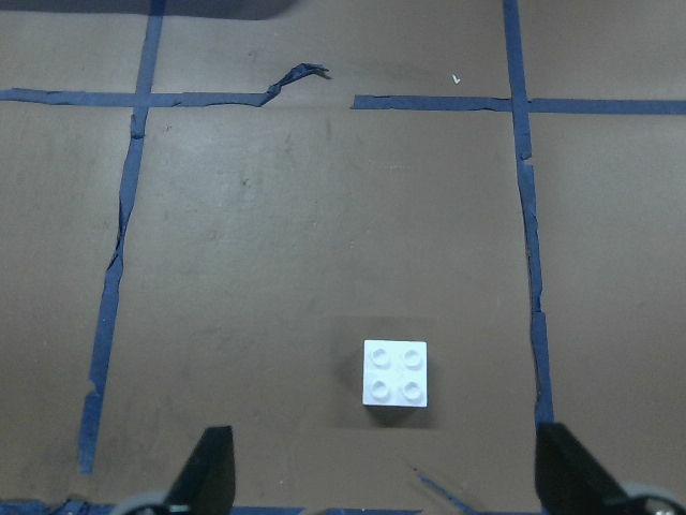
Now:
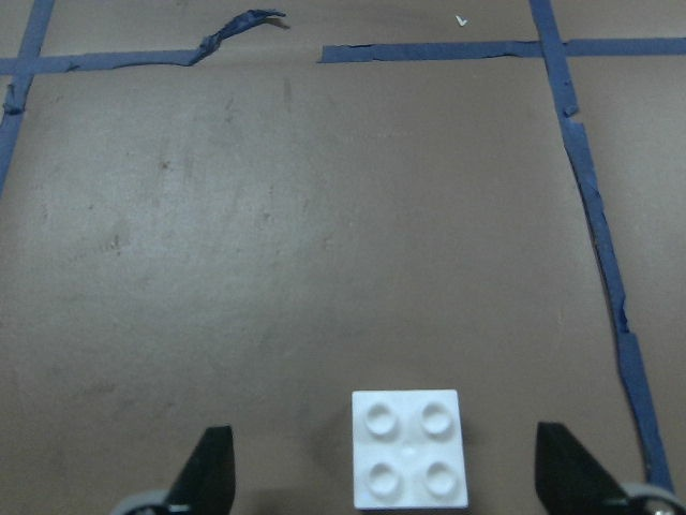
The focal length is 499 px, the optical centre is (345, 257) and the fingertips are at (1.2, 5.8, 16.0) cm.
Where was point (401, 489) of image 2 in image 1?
[390, 395]
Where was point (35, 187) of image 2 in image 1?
[158, 194]
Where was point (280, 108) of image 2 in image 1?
[323, 143]
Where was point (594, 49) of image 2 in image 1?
[550, 107]
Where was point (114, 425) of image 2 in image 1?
[219, 352]
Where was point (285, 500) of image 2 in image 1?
[321, 400]
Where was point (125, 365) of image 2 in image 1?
[224, 316]
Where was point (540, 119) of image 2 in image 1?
[503, 161]
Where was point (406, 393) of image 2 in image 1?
[396, 342]
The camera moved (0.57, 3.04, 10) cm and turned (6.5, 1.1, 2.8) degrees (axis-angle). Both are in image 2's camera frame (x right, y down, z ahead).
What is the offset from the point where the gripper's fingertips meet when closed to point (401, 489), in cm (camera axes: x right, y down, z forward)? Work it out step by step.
Match in image 1: (390, 395)
Lens distortion: small
Corrected for the turn = (390, 395) rotated by (-6.5, -1.1, -2.8) degrees = (390, 456)
Shift in y = 456 - 489 = -33 px
Pixels from centre = 456 - 257 = 199 px
Depth = (focal length * move down - pixels from centre * move ahead) / shift = (499 * 3.04 - 199 * 10) / (-33) = (1516.96 - 1990) / (-33) = -473.04 / (-33) = 14.3 cm
Right of the camera = (x - centre x) * depth / focal length = (401 - 345) * 14.3 / 499 = 1.6 cm
Down from the camera = (y - centre y) * depth / focal length = (489 - 257) * 14.3 / 499 = 6.6 cm
From the fingertips = (right, down, depth) - fingertips = (1.6, 6.6, 14.3) - (1.2, 5.8, 16.0) = (0.4, 0.8, -1.7) cm
Between the fingers? yes
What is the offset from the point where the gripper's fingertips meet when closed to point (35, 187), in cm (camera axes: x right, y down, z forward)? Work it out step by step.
Match in image 1: (158, 194)
Lens distortion: small
Corrected for the turn = (158, 194) rotated by (-6.5, -1.1, -2.8) degrees = (147, 260)
Shift in x = 147 - 35 = 112 px
Pixels from centre = 147 - 345 = -198 px
Depth = (focal length * move right - pixels from centre * move ahead) / shift = (499 * 0.57 - (-198) * 10) / 112 = (284.43 - (-1980)) / 112 = 2264.43 / 112 = 20.2 cm
Right of the camera = (x - centre x) * depth / focal length = (35 - 345) * 20.2 / 499 = -12.5 cm
Down from the camera = (y - centre y) * depth / focal length = (187 - 257) * 20.2 / 499 = -2.8 cm
From the fingertips = (right, down, depth) - fingertips = (-12.5, -2.8, 20.2) - (1.2, 5.8, 16.0) = (-13.7, -8.6, 4.2) cm
Between the fingers? no
